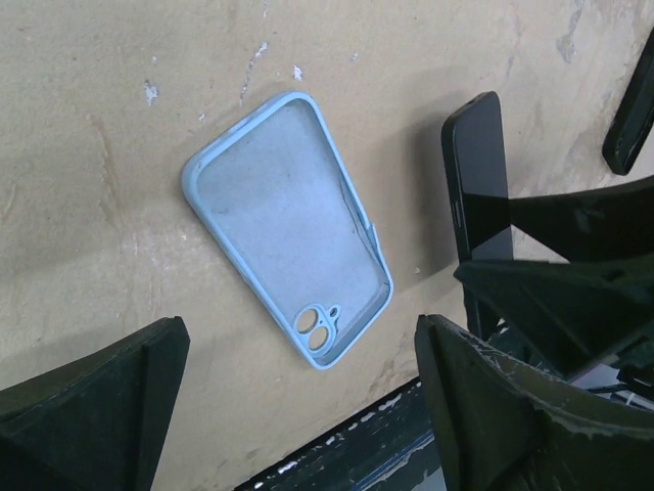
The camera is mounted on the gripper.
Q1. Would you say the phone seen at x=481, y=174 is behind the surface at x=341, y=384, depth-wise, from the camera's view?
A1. no

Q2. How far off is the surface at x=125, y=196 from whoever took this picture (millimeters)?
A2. about 176 millimeters

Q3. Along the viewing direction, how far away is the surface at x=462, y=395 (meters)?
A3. about 0.10 meters

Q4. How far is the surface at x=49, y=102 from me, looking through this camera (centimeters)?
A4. about 15 centimeters

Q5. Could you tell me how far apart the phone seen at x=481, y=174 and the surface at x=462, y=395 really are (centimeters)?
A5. about 17 centimeters

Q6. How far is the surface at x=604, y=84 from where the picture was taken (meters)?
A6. about 0.42 meters

